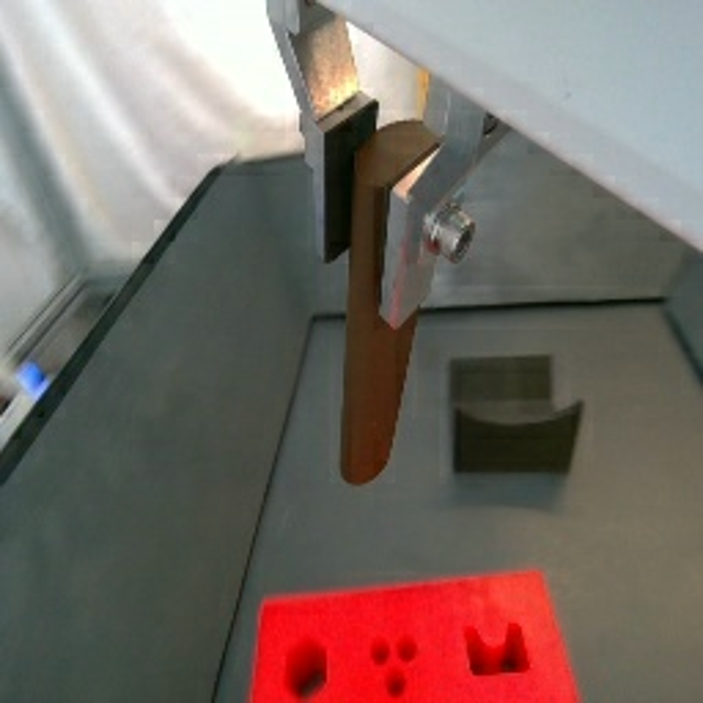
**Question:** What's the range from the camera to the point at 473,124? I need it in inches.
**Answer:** Somewhere near 3.7 inches.

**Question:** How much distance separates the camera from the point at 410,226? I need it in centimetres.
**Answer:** I'd estimate 11.1 centimetres.

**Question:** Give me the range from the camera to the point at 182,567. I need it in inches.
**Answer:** Maybe 15.3 inches.

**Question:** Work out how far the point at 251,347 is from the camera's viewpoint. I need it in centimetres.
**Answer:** About 55.9 centimetres from the camera.

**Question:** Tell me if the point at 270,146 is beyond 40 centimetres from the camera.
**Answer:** yes

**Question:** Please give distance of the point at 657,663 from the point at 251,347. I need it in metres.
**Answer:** Just about 0.469 metres.

